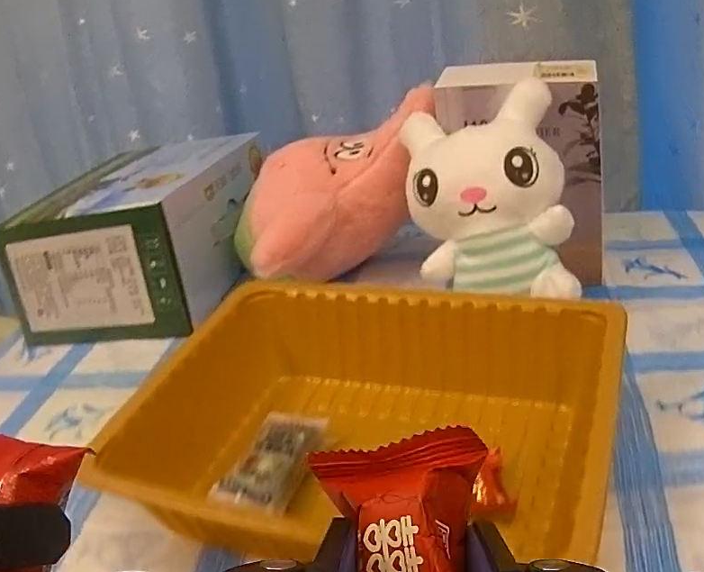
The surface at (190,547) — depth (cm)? 36.3 cm
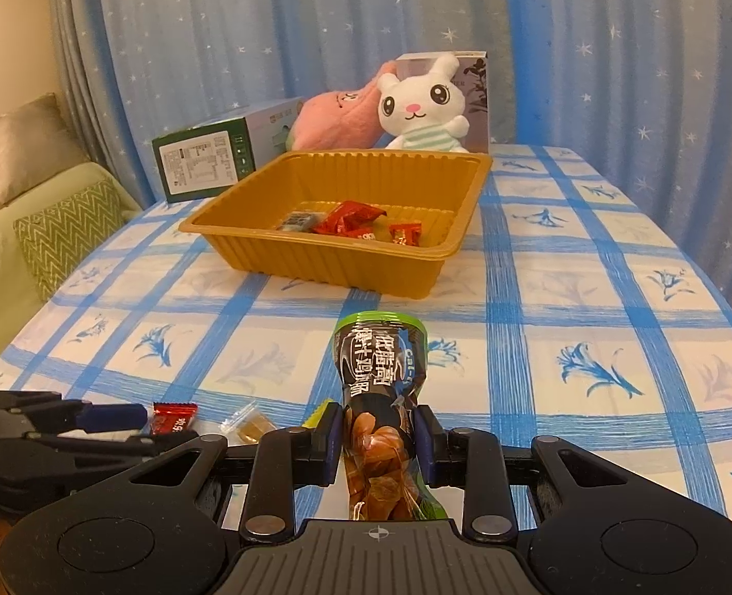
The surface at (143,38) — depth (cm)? 92.1 cm
